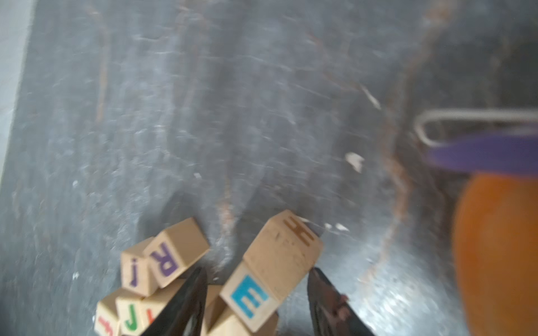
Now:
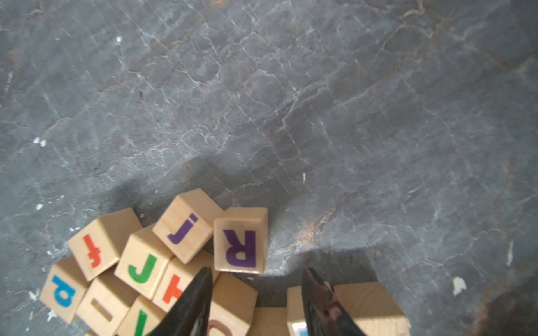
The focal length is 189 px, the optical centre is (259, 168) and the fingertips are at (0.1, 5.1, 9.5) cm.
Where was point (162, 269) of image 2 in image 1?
[140, 309]
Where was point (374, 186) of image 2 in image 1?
[238, 141]
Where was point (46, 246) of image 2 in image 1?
out of view
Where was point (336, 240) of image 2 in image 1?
[245, 203]
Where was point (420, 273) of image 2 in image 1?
[319, 176]
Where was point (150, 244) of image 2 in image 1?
[126, 297]
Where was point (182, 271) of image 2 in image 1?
[150, 302]
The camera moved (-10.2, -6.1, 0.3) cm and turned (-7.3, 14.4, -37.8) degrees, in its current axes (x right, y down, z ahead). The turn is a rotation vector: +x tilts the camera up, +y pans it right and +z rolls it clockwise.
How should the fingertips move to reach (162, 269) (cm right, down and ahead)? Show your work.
Same point in image 1: (140, 309)
Lens distortion: small
Without the rotation = (140, 309) rotated by (7.3, -14.4, 37.8) degrees = (-2, 172)
Disparity in x = -2 - 162 = -164 px
Pixels from centre = -2 - 259 = -261 px
Depth = (focal length × move right - pixels from centre × move ahead) / disparity = (189 × (-10.2) - (-261) × 0.3) / (-164) = (-1927.8 - (-78.3)) / (-164) = -1849.5 / (-164) = 11.3 cm
Right of the camera ≈ -5.8 cm
Down from the camera ≈ 5.7 cm
From the fingertips = (right, down, depth) - fingertips = (-5.8, 5.7, 11.3) - (0.1, 5.1, 9.5) = (-5.9, 0.6, 1.8) cm
Would closing now pinch that exact spot? no
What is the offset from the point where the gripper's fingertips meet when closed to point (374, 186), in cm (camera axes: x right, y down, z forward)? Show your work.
Same point in image 1: (238, 141)
Lens distortion: small
Without the rotation = (238, 141) rotated by (7.3, -14.4, 37.8) degrees = (221, 92)
Disparity in x = 221 - 374 = -153 px
Pixels from centre = 221 - 259 = -38 px
Depth = (focal length × move right - pixels from centre × move ahead) / disparity = (189 × (-10.2) - (-38) × 0.3) / (-153) = (-1927.8 - (-11.4)) / (-153) = -1916.4 / (-153) = 12.5 cm
Right of the camera = (x - centre x) × depth / focal length = (374 - 259) × 12.5 / 189 = 7.6 cm
Down from the camera = (y - centre y) × depth / focal length = (186 - 168) × 12.5 / 189 = 1.2 cm
From the fingertips = (right, down, depth) - fingertips = (7.6, 1.2, 12.5) - (0.1, 5.1, 9.5) = (7.5, -3.9, 3.0) cm
Would closing now pinch that exact spot? no
